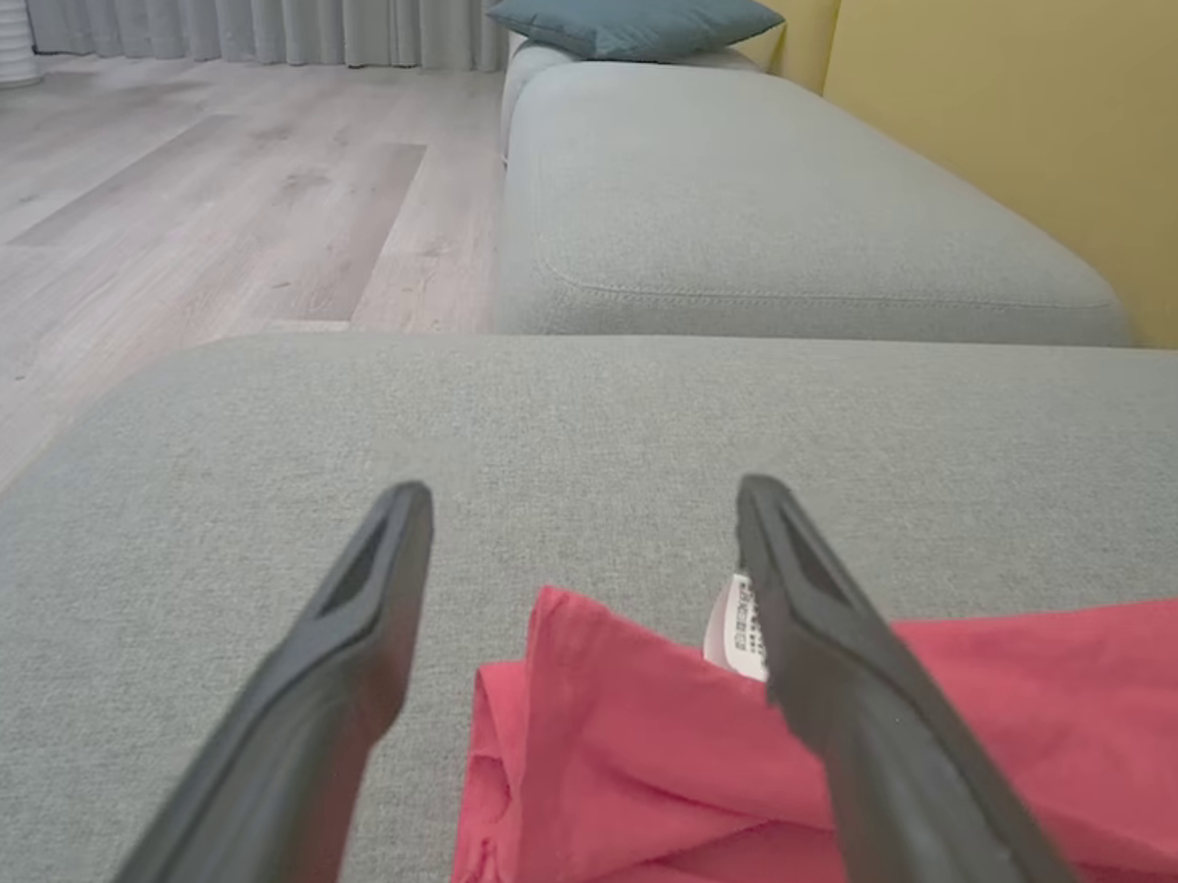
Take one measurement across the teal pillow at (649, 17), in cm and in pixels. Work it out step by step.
Real size ≈ 63.8 cm
Endpoints: (492, 17), (782, 17)
Size in pixels = 782 - 492 = 290 px
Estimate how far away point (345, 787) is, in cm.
7.2
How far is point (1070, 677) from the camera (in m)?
0.248
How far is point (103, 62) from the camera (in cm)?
319.0
